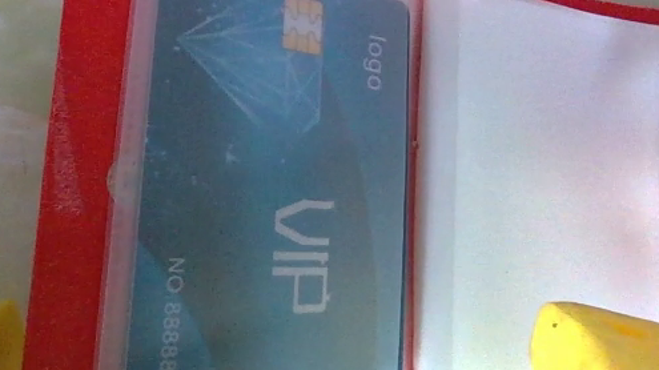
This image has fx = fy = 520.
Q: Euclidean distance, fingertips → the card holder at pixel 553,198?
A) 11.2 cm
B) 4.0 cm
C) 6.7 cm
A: C
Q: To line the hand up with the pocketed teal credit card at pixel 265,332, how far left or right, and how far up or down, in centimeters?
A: 0.2 cm to the left; 0.2 cm down
